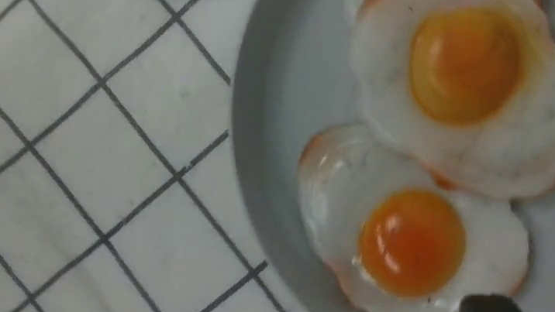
- measured distance the surface at (424, 77) to the surface at (237, 228): 9 cm
- Distance (the surface at (13, 33), the surface at (225, 269)): 13 cm
- the surface at (408, 185) observed depth: 27 cm
- estimated depth of the surface at (237, 228): 28 cm
- the surface at (147, 13) camera depth: 29 cm
